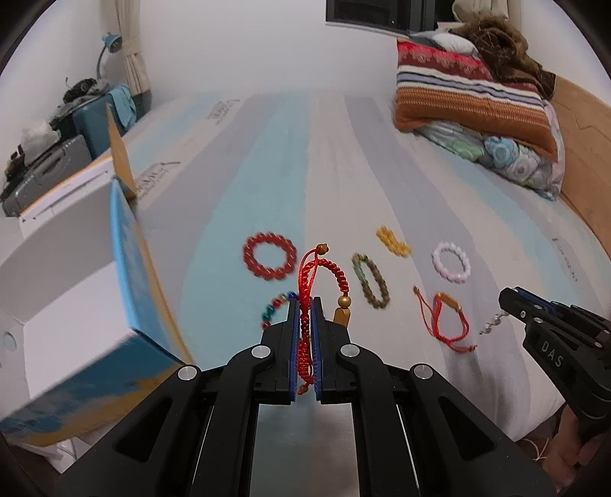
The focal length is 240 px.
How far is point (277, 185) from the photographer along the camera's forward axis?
1.381 feet

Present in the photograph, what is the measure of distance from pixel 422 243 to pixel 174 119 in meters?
1.01

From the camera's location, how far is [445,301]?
24.8 cm

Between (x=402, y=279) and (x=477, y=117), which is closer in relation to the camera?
(x=402, y=279)

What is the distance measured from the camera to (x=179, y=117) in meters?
0.78

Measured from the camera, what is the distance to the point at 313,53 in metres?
0.81

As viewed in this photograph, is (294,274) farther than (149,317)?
Yes

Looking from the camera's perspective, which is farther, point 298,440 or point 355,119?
point 355,119

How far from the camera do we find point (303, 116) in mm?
755

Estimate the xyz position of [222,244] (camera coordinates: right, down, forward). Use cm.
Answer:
(-11.0, -1.0, 30.7)

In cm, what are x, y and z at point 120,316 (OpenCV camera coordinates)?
(-22.7, 8.0, 21.8)

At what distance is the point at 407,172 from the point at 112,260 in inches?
24.24

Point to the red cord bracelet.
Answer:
(306, 306)

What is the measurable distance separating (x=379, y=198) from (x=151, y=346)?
1.316 ft

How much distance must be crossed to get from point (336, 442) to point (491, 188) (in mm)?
722

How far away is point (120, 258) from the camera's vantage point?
138mm

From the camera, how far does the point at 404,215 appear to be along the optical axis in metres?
0.37

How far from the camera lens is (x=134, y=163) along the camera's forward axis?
53.4 cm
